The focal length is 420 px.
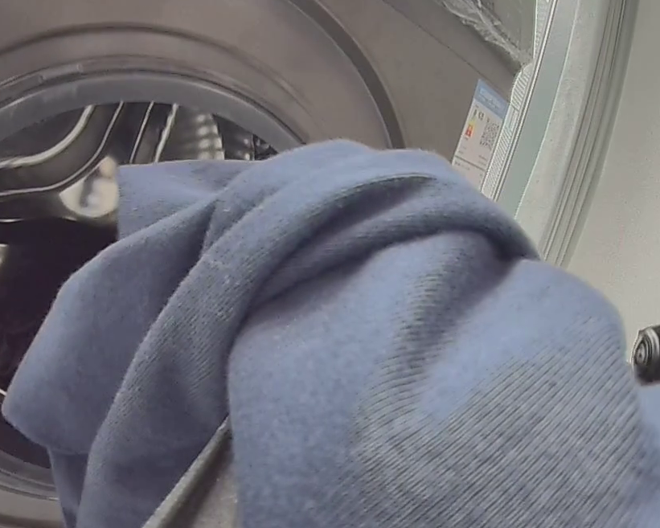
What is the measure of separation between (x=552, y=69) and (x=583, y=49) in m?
0.181

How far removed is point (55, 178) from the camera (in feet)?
1.335

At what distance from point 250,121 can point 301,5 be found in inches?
3.04

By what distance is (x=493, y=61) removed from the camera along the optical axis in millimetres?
331

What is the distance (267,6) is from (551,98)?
1996 mm

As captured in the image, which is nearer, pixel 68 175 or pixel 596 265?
pixel 68 175

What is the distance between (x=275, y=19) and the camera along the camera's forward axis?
21.2 cm

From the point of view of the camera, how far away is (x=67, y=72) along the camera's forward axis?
0.534ft

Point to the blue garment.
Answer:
[424, 438]

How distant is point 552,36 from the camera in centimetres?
173.3

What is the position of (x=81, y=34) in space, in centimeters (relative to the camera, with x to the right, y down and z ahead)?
(-12.1, -10.9, 16.1)

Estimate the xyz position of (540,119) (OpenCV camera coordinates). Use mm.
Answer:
(1014, -649, 1797)

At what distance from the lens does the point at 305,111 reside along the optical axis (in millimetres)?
255

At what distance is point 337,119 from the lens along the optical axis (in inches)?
10.67

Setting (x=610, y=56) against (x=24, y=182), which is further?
(x=610, y=56)

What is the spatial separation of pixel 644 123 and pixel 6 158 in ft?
8.942

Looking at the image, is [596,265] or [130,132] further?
[596,265]

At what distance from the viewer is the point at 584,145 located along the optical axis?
5.894ft
